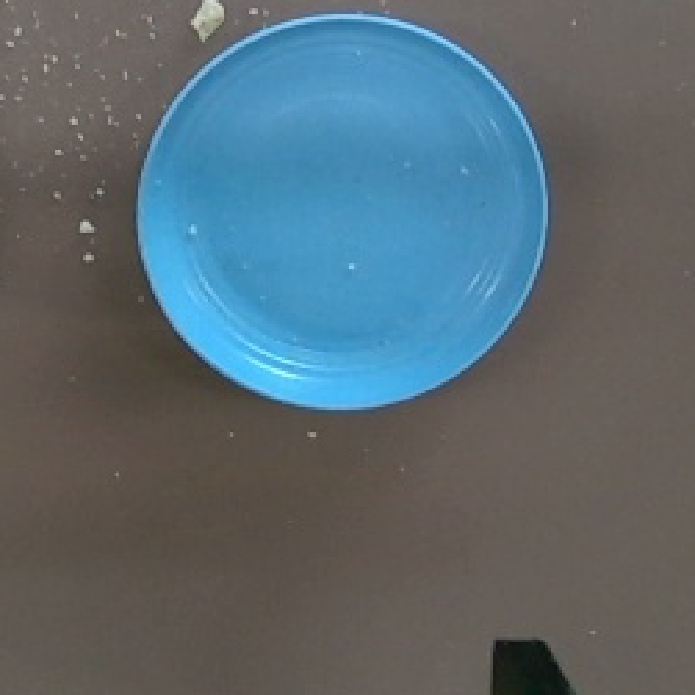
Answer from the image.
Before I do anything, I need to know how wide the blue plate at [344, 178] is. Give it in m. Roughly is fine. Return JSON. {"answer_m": 0.20}
